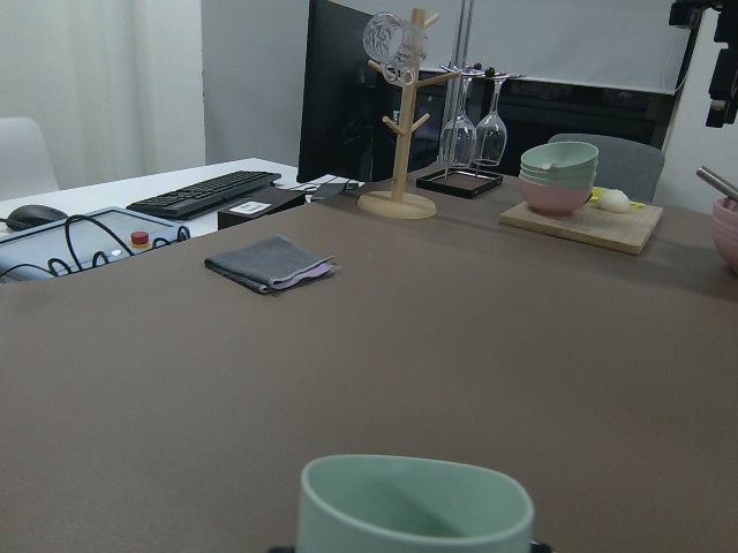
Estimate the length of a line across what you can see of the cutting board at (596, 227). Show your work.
True size ≈ 25.9 cm
Edges: (505, 224), (652, 230)
Size in pixels = √((652 - 505)² + (230 - 224)²) = 147 px
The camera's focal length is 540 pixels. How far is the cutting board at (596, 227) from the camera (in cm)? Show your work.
Depth = focal length × true size / size in pixels = 540 × 25.9 / 147 = 95.1 cm
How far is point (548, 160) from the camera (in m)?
0.994
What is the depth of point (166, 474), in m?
0.357
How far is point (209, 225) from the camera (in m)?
1.105
